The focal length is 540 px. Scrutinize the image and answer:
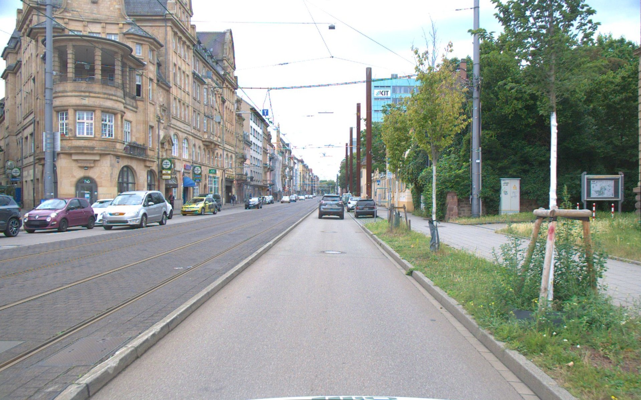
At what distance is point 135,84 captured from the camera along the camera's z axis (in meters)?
46.2

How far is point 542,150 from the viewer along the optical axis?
97.6 ft

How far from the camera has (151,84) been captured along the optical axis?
48.6 m

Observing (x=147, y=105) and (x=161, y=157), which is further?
(x=161, y=157)

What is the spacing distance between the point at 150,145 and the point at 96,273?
133 ft

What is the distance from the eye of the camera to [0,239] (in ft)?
64.4

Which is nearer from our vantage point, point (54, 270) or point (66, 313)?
point (66, 313)

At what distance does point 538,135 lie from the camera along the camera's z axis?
30.4 metres

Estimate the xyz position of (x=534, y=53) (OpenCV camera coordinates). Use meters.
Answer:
(2.40, -1.57, 6.19)

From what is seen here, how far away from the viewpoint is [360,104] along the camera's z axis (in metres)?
69.0

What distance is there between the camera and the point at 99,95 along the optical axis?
39.3 metres

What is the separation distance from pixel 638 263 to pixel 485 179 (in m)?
18.8

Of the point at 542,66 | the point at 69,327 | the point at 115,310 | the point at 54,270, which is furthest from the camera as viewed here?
the point at 54,270

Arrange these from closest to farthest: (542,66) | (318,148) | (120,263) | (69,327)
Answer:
(69,327)
(542,66)
(120,263)
(318,148)

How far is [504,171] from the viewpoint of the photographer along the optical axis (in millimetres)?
30298

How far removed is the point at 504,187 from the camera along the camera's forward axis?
30016mm

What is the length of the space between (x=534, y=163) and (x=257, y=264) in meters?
22.4

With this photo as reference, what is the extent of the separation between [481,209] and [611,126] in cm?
890

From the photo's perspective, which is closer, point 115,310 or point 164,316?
point 164,316

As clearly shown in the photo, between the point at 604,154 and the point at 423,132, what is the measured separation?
65.6ft

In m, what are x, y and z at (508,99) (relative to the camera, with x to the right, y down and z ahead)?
(9.77, -4.96, 28.83)

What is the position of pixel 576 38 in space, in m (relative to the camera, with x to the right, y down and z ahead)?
(2.88, -1.73, 6.19)

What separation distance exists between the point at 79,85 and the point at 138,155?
25.7 feet
